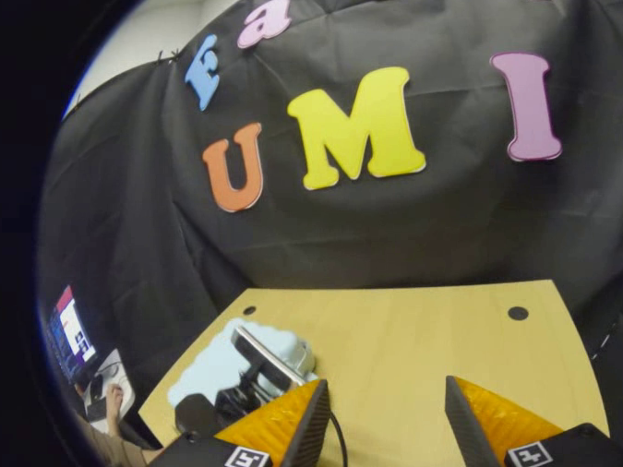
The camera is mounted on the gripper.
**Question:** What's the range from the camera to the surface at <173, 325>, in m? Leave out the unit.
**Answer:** 1.296

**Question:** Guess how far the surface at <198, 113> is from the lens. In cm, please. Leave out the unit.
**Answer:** 106.8

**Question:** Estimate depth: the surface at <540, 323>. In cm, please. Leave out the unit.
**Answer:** 46.0

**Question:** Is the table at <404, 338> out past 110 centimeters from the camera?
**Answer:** No

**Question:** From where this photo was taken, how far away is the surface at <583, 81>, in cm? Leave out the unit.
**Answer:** 38.6

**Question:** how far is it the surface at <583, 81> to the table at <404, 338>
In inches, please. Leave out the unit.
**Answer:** 35.2

